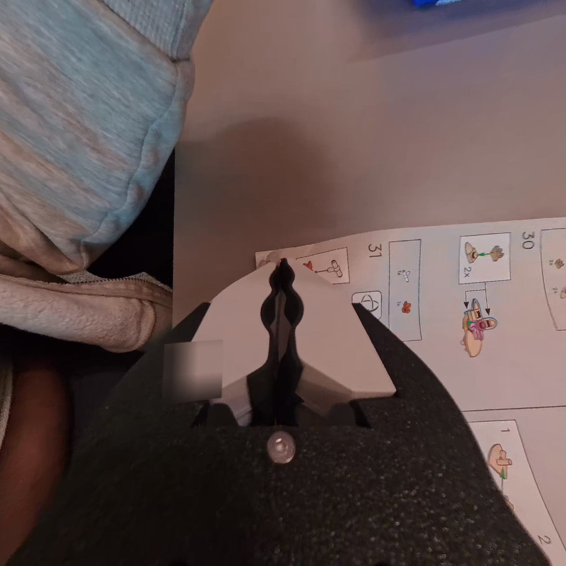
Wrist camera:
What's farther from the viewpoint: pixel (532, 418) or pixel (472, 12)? pixel (472, 12)
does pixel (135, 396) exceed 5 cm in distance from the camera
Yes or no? yes
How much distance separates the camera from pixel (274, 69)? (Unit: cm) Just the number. 20.3
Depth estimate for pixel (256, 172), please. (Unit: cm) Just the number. 17.5
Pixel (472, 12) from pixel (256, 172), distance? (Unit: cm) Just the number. 23.1
